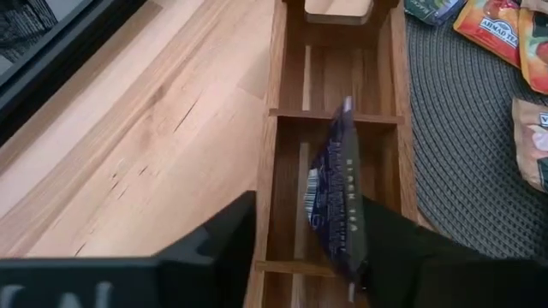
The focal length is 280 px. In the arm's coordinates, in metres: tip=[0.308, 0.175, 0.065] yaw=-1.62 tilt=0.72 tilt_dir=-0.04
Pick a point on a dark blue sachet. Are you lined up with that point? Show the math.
Dark blue sachet: at (336, 196)
Where the gripper would land if lowered vertically: (294, 225)
Error right in the image ≈ 0.010 m
Error up in the image ≈ -0.001 m
Image right, in the arm's axes = (cos(yaw), sin(yaw)) = (cos(-1.62), sin(-1.62)) = (-0.049, -0.999)
Image up, in the arm's axes = (-sin(yaw), cos(yaw)) = (0.999, -0.049)
Move = error right × image right + error up × image up = 0.010 × (-0.049, -0.999) + (-0.001) × (0.999, -0.049) = (-0.001, -0.010) m
Goal = tip + move = (0.308, 0.175) + (-0.001, -0.010) = (0.307, 0.165) m
Length of the move = √((-0.001)² + (-0.010)²) = 0.010 m
Lined up (within 0.02 m)? 0.010 < 0.02, so yes
